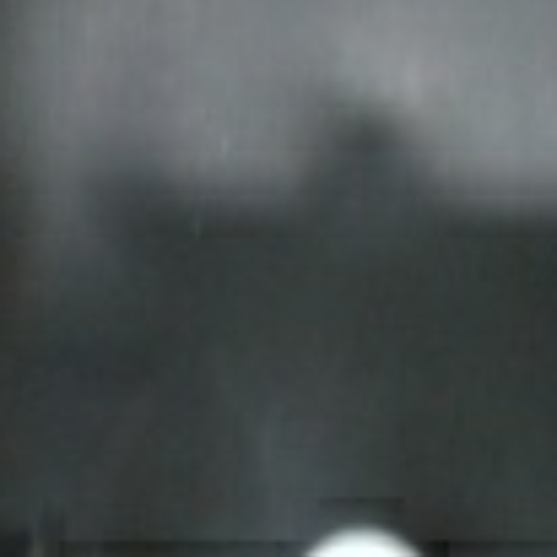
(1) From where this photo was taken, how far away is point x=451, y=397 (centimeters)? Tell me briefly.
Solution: Point x=451, y=397 appears at a camera distance of 9.6 cm.
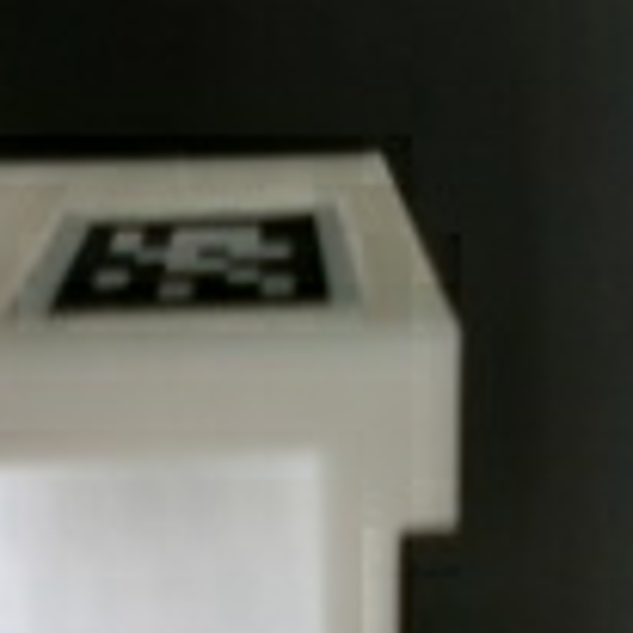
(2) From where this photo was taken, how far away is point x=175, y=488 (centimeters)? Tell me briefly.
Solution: Point x=175, y=488 appears at a camera distance of 10.6 cm.
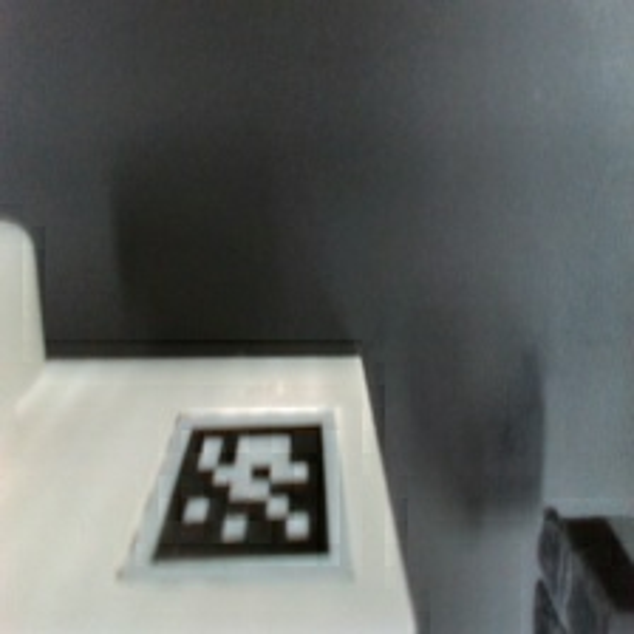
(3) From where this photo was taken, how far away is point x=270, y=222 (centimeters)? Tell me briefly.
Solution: Point x=270, y=222 appears at a camera distance of 8.0 cm.
